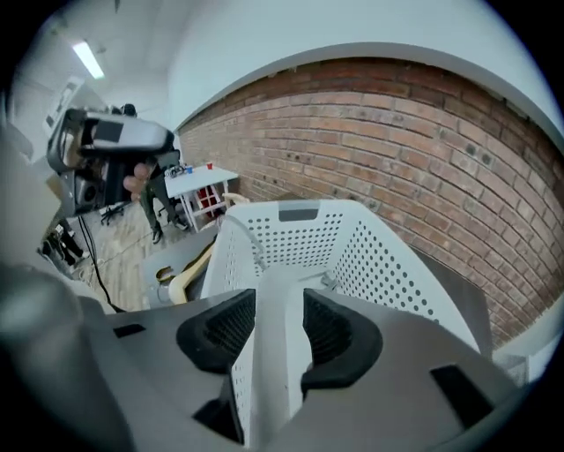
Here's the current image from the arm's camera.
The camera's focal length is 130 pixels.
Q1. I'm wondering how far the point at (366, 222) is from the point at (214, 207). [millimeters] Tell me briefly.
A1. Approximately 1192 mm.

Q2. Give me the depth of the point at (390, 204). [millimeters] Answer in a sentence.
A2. I'd estimate 453 mm.

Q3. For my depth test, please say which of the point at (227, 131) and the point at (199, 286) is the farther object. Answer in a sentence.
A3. The point at (227, 131) is the farther one.

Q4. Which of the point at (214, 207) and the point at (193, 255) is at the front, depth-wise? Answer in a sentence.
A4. I'd say the point at (193, 255).

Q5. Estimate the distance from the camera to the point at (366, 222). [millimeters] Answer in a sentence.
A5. I'd estimate 227 mm.

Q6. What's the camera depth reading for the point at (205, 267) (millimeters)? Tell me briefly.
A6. Somewhere near 359 mm.

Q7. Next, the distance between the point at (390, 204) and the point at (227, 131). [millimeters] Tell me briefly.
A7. Somewhere around 1342 mm.

